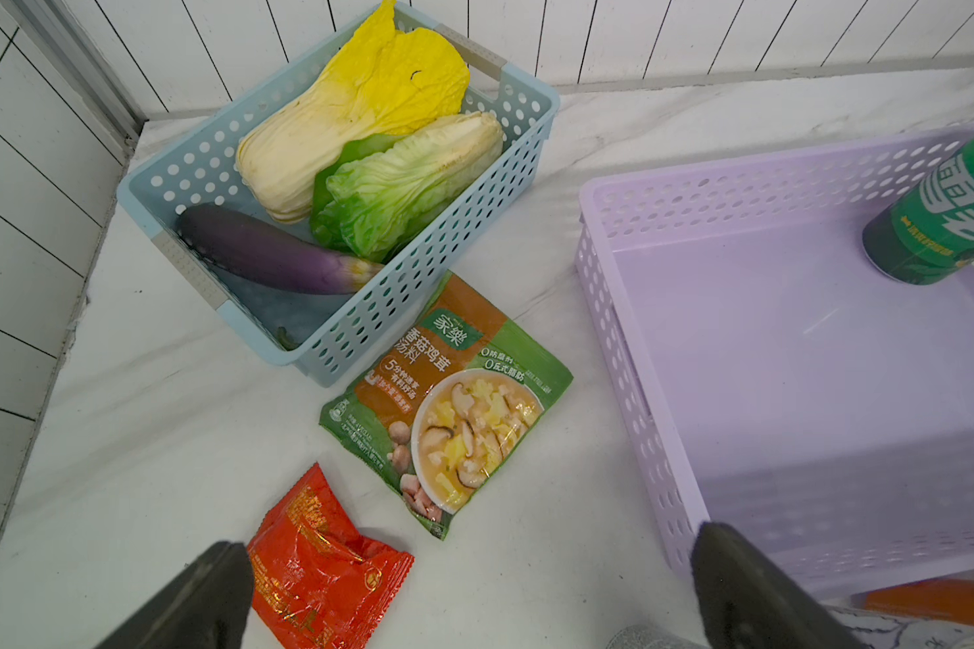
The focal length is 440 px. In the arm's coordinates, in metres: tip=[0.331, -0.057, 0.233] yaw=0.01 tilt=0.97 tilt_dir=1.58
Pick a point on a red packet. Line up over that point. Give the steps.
Red packet: at (329, 575)
Going straight down, the gripper lands at: (446, 561)
Gap right in the image ≈ -0.072 m
Gap up in the image ≈ -0.007 m
Image right, in the arm's axes = (cos(yaw), sin(yaw)) = (cos(0.01), sin(0.01)) = (1.000, 0.010)
Image up, in the arm's axes = (-sin(yaw), cos(yaw)) = (-0.010, 1.000)
Move = gap right × image right + gap up × image up = -0.072 × (1.000, 0.010) + (-0.007) × (-0.010, 1.000) = (-0.072, -0.008) m
Target = tip + move = (0.331, -0.057) + (-0.072, -0.008) = (0.259, -0.065) m
Distance to move = √((-0.072)² + (-0.008)²) = 0.072 m
Lined up already (within 0.02 m)? 0.072 ≥ 0.02, so no
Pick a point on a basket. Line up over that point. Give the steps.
Basket: at (838, 403)
Going straight down, the gripper lands at: (446, 561)
Gap right in the image ≈ 0.288 m
Gap up in the image ≈ 0.094 m
Image right, in the arm's axes = (cos(yaw), sin(yaw)) = (cos(0.01), sin(0.01)) = (1.000, 0.010)
Image up, in the arm's axes = (-sin(yaw), cos(yaw)) = (-0.010, 1.000)
Move = gap right × image right + gap up × image up = 0.288 × (1.000, 0.010) + 0.094 × (-0.010, 1.000) = (0.287, 0.097) m
Target = tip + move = (0.331, -0.057) + (0.287, 0.097) = (0.618, 0.040) m
Distance to move = √(0.287² + 0.097²) = 0.303 m
Lined up already (within 0.02 m)? 0.303 ≥ 0.02, so no
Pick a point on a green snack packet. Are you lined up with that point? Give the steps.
Green snack packet: at (439, 411)
Going straight down, the gripper lands at: (446, 561)
Gap right in the image ≈ -0.004 m
Gap up in the image ≈ 0.089 m
Image right, in the arm's axes = (cos(yaw), sin(yaw)) = (cos(0.01), sin(0.01)) = (1.000, 0.010)
Image up, in the arm's axes = (-sin(yaw), cos(yaw)) = (-0.010, 1.000)
Move = gap right × image right + gap up × image up = -0.004 × (1.000, 0.010) + 0.089 × (-0.010, 1.000) = (-0.005, 0.089) m
Target = tip + move = (0.331, -0.057) + (-0.005, 0.089) = (0.326, 0.032) m
Distance to move = √((-0.005)² + 0.089²) = 0.089 m
Lined up (within 0.02 m)? 0.089 ≥ 0.02, so no
